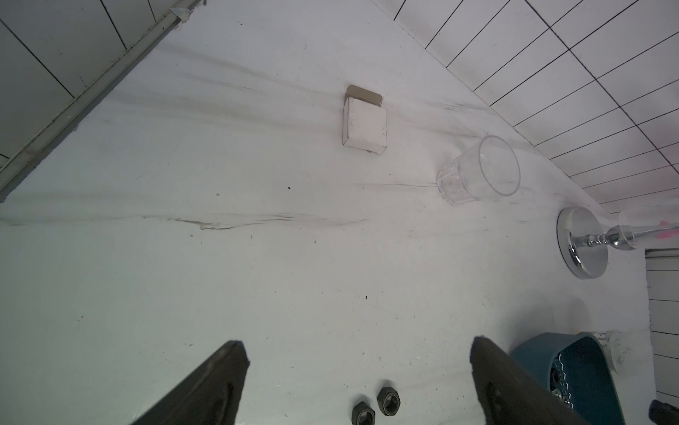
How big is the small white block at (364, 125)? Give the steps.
Real size: about 6.5 cm
Opposite edges: (363, 149), (366, 102)
Size in the image = sqrt((366 - 363)^2 + (149 - 102)^2) = 47 px
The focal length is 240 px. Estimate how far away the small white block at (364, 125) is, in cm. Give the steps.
Distance from the camera = focal length * real size / size in the image = 240 * 6.5 / 47 = 33.2 cm
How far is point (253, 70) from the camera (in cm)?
30.4
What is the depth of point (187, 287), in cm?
23.3
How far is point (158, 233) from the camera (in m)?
0.233
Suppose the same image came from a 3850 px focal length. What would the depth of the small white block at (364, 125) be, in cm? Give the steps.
Distance from the camera = focal length * real size / size in the image = 3850 * 6.5 / 47 = 532.4 cm
